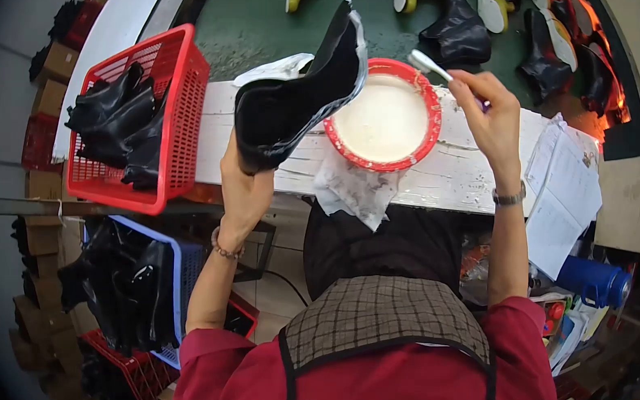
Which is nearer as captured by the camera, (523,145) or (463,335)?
(463,335)

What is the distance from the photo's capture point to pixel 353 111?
1.317 feet

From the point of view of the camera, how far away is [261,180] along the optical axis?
28.2cm

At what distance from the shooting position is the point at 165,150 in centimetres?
35.6

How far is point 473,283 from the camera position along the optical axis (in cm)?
59.9

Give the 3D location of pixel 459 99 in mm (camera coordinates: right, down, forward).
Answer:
(168, -120, 249)

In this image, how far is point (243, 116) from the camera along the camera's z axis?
0.204 metres

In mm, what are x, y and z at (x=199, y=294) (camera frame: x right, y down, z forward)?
(-176, 139, 318)

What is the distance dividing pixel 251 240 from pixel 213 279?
37.94 inches

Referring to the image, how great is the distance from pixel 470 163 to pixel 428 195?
11.0 centimetres

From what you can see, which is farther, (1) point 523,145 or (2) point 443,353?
(1) point 523,145

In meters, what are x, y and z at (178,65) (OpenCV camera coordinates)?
(-0.256, -0.235, 0.346)

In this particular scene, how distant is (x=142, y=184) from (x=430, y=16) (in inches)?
31.11

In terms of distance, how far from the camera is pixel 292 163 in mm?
470

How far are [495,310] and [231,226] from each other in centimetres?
37.0

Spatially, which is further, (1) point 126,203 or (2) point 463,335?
(1) point 126,203

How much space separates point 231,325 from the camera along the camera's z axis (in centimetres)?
113.6

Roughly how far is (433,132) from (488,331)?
308 millimetres

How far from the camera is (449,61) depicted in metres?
0.401

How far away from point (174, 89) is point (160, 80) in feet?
0.916

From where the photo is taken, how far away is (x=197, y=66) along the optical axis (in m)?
0.431
